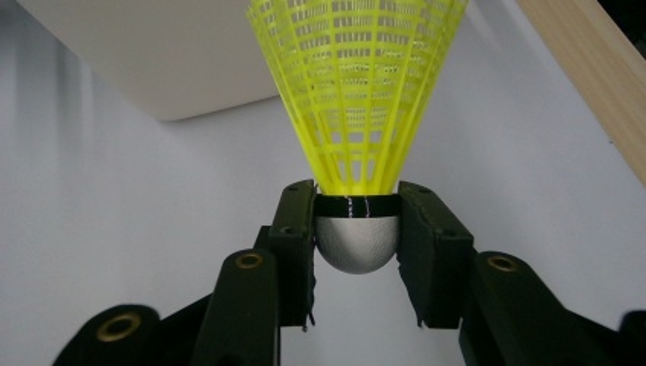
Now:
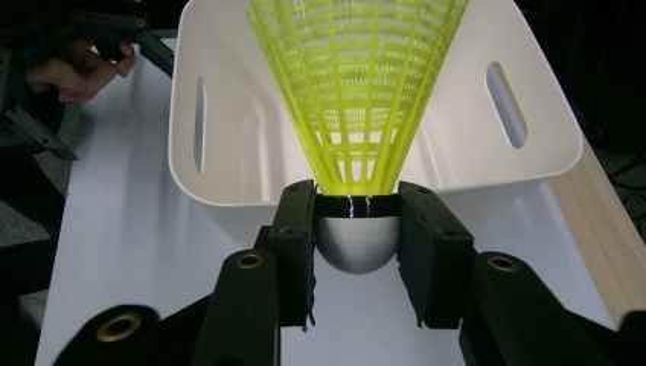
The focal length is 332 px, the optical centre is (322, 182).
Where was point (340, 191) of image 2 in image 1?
moved
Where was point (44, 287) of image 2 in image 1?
out of view
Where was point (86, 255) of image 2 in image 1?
out of view
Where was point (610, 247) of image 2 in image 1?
[598, 63]
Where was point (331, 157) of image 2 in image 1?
moved
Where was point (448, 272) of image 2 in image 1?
on the gripper
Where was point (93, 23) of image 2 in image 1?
out of view
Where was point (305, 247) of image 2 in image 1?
on the gripper
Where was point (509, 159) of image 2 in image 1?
out of view
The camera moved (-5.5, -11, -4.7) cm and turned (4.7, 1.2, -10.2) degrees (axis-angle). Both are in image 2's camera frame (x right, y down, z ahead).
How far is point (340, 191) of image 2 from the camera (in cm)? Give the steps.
In image 1: it moved, so can't triangulate
Depth by eye ~ 9.6 cm
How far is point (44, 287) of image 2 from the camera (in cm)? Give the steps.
In image 1: out of view, so can't triangulate
Depth by eye ~ 43.9 cm
